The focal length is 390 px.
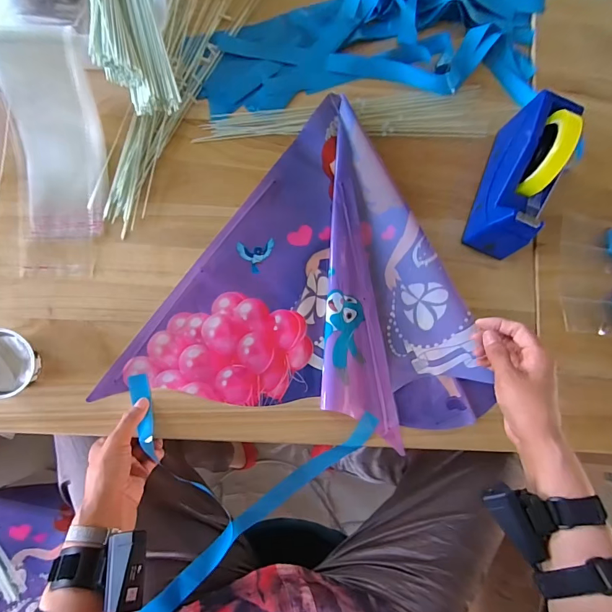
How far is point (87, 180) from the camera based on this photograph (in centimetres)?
53.6

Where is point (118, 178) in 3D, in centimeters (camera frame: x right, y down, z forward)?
(-26.1, -17.3, 54.2)

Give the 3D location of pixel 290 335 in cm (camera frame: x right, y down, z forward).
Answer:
(-2.3, 4.4, 54.2)

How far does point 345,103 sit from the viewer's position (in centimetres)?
62.6

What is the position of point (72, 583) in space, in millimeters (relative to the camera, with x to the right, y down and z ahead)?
(-224, 265, 330)

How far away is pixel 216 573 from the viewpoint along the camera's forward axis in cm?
46.4

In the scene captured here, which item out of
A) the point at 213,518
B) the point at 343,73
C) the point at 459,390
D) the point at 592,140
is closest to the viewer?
the point at 213,518

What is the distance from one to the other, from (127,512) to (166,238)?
0.353 meters

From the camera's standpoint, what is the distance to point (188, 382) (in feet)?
1.640

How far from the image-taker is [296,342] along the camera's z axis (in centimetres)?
54.2

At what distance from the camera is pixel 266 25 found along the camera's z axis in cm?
64.6

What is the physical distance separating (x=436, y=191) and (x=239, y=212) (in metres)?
0.310

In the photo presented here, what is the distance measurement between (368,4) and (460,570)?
2.800 ft

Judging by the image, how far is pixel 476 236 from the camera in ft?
1.948

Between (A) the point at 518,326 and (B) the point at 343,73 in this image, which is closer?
(A) the point at 518,326

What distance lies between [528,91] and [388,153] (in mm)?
268

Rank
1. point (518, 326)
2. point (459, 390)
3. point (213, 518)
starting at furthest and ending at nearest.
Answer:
point (459, 390) → point (213, 518) → point (518, 326)

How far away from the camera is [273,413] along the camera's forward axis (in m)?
0.517

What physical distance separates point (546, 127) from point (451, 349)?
0.318 m

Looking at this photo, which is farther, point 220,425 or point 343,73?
point 343,73

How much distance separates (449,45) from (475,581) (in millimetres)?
806

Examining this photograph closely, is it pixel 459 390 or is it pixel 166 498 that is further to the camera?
pixel 459 390

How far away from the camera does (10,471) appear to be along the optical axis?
853 millimetres
